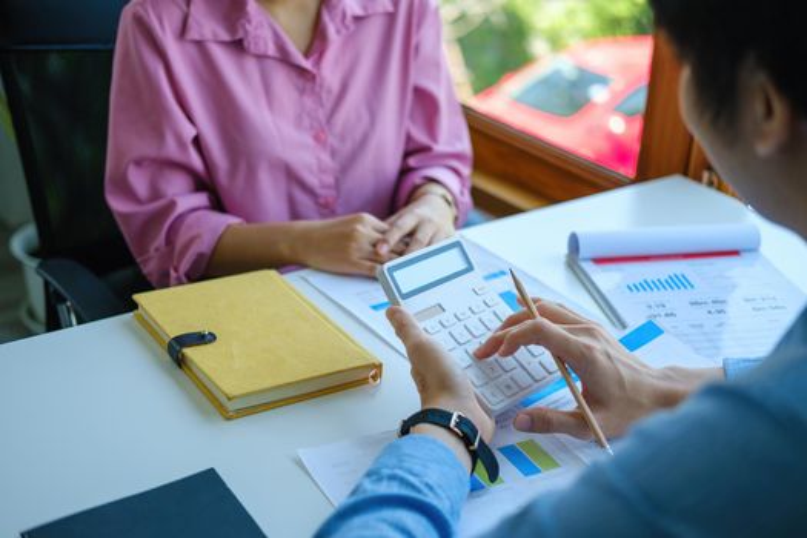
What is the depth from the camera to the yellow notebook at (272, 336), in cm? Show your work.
Edges: (134, 297), (381, 372)
True size across the line of sight ≈ 29.1 cm
Size in pixels = sqrt((381 - 134)^2 + (372 - 297)^2) = 258 px
Focal length ≈ 980 px
Distance from the camera = focal length * true size / size in pixels = 980 * 29.1 / 258 = 110.5 cm
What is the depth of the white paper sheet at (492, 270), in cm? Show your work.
Edges: (300, 273), (597, 318)
True size across the line of sight ≈ 39.5 cm
Size in pixels = sqrt((597 - 300)^2 + (318 - 273)^2) = 300 px
Distance from the camera = focal length * true size / size in pixels = 980 * 39.5 / 300 = 129.0 cm
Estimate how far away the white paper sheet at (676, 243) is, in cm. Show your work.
Edges: (567, 246), (760, 235)
True size across the line of sight ≈ 27.4 cm
Size in pixels = sqrt((760 - 567)^2 + (246 - 235)^2) = 193 px
Distance from the camera = focal length * true size / size in pixels = 980 * 27.4 / 193 = 139.1 cm
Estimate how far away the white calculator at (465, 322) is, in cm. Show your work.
Edges: (427, 247), (520, 404)
True size across the line of sight ≈ 20.4 cm
Size in pixels = sqrt((520 - 427)^2 + (404 - 247)^2) = 182 px
Distance from the camera = focal length * true size / size in pixels = 980 * 20.4 / 182 = 109.8 cm
